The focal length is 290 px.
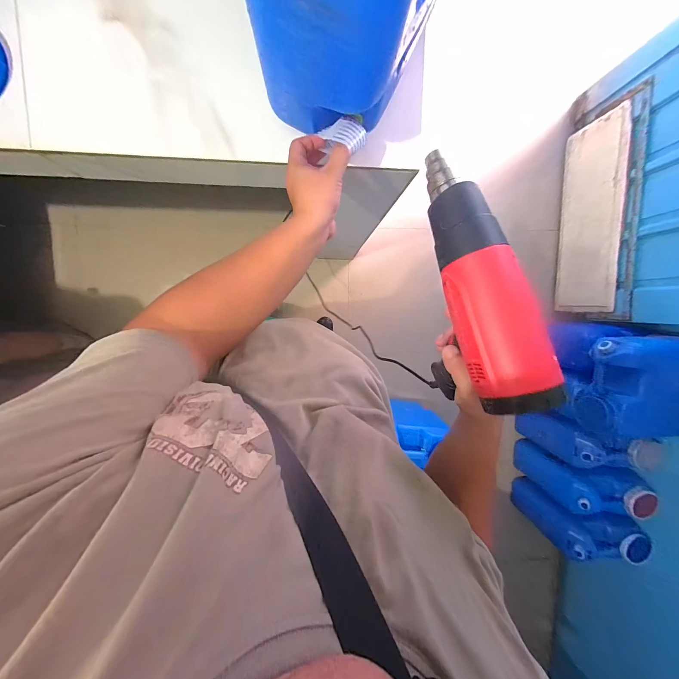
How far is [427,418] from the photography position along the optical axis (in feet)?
3.725

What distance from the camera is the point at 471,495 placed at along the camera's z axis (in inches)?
14.47

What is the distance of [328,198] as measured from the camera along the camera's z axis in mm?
367

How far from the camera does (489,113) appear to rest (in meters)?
1.733

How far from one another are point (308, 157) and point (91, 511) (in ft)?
1.464

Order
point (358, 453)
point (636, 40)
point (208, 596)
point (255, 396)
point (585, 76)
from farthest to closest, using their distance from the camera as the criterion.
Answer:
point (585, 76), point (636, 40), point (255, 396), point (358, 453), point (208, 596)

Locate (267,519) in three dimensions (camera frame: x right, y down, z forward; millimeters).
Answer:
(-47, 118, 187)

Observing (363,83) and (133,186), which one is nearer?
(363,83)

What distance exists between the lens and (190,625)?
130 millimetres

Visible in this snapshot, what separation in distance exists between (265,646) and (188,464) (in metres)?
0.101

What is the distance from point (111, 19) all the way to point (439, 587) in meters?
0.784

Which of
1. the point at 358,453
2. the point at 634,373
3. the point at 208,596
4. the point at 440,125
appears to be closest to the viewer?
the point at 208,596

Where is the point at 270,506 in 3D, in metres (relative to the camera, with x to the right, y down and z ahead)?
(-0.047, 0.114, 0.195)

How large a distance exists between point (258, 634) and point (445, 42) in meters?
2.526

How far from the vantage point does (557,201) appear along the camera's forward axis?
1422 mm

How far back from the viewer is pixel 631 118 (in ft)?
3.525

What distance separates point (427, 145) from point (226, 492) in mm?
2447

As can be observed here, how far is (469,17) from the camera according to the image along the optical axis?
156.8 centimetres

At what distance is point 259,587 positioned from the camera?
0.157 meters

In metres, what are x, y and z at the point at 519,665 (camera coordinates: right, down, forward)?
(0.127, 0.231, 0.202)

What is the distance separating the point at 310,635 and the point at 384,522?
0.310 ft

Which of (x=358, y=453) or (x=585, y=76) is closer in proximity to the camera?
(x=358, y=453)

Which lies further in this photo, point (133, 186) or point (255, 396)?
point (133, 186)
